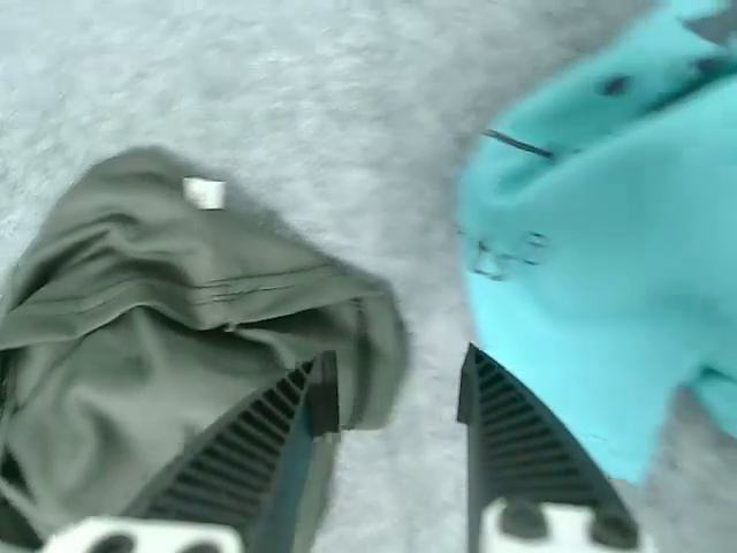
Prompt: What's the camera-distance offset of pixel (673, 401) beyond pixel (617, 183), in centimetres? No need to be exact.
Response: 4 cm

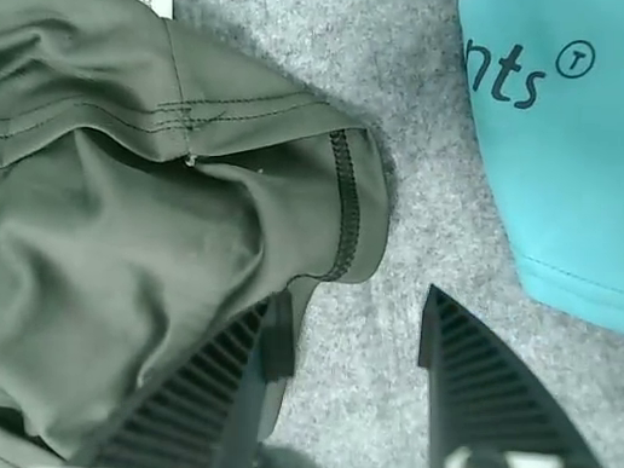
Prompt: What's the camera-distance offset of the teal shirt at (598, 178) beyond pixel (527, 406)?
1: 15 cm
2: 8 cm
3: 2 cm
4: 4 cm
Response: 2

